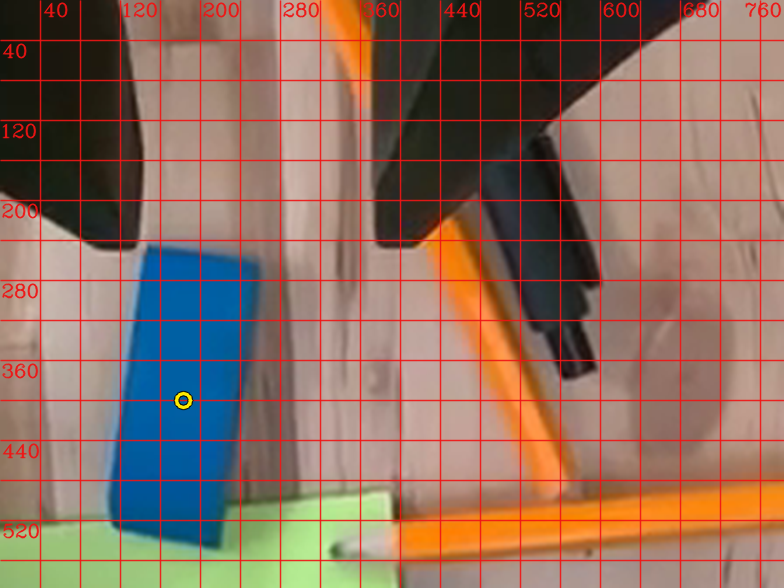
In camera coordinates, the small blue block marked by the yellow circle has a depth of 191 mm.
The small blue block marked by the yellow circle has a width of 21 mm.
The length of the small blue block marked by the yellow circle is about 49 mm.
